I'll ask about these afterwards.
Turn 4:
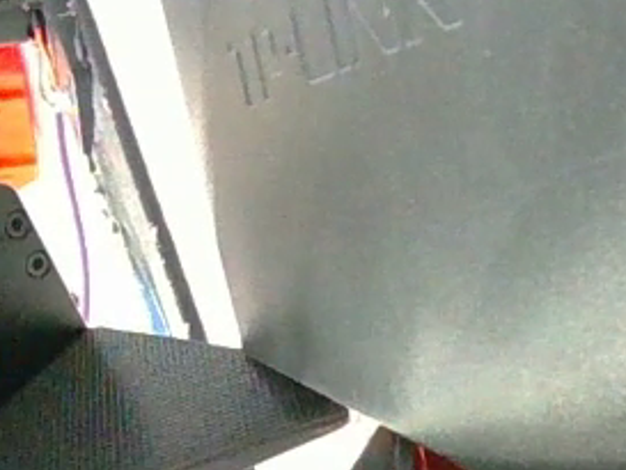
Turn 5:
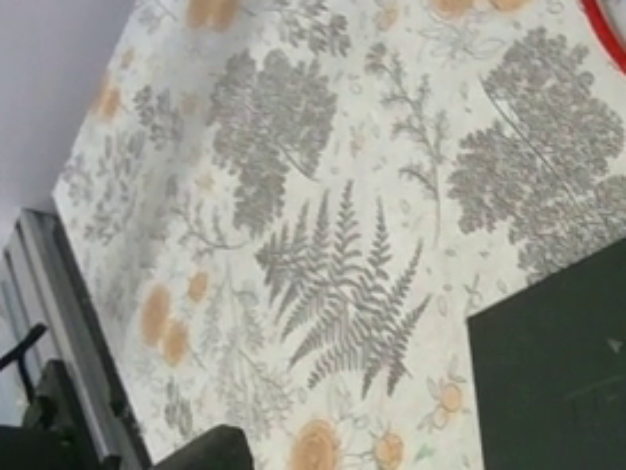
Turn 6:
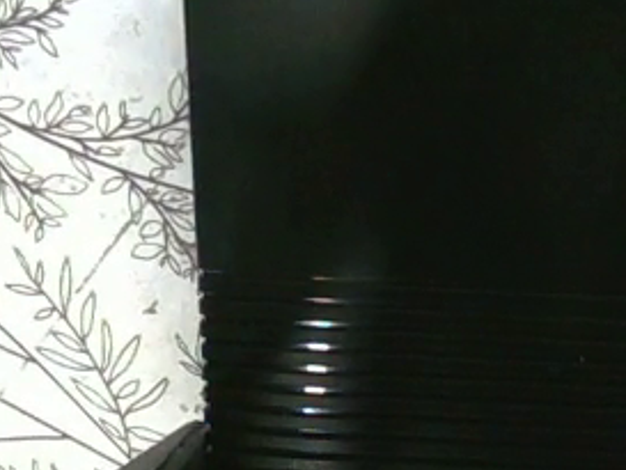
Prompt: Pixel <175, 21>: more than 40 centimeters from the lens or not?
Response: No.

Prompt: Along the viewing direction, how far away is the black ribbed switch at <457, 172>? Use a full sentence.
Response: In camera coordinates, the black ribbed switch at <457, 172> has a depth of 12.3 centimeters.

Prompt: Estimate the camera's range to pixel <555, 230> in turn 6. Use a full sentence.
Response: The estimated depth of pixel <555, 230> in turn 6 from the camera is 12.2 centimeters.

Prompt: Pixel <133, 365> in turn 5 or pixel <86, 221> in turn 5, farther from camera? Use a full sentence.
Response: Between pixel <133, 365> in turn 5 and pixel <86, 221> in turn 5, the greater distance from the camera belongs to pixel <86, 221> in turn 5.

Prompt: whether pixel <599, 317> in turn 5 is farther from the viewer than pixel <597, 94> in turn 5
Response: No.

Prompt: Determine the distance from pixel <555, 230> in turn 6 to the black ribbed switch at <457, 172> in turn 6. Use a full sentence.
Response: Measured point to point, pixel <555, 230> in turn 6 and the black ribbed switch at <457, 172> in turn 6 are 1.4 centimeters apart.

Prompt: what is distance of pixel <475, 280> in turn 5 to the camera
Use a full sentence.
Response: Relative to the camera, pixel <475, 280> in turn 5 sits at a depth of 40.9 centimeters.

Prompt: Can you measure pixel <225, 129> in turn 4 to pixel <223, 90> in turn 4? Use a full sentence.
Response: The vector from pixel <225, 129> in turn 4 to pixel <223, 90> in turn 4 has a length of 0.7 centimeters.

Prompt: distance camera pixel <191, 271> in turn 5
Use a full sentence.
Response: Relative to the camera, pixel <191, 271> in turn 5 sits at a depth of 62.7 centimeters.

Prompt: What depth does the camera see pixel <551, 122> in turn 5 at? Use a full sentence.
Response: Along the camera's viewing axis, pixel <551, 122> in turn 5 is 39.4 centimeters out.

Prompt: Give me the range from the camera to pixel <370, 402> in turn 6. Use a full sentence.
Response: Pixel <370, 402> in turn 6 appears at a camera distance of 13.1 centimeters.

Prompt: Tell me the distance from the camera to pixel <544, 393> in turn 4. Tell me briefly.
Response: The depth of pixel <544, 393> in turn 4 is 8.9 centimeters.

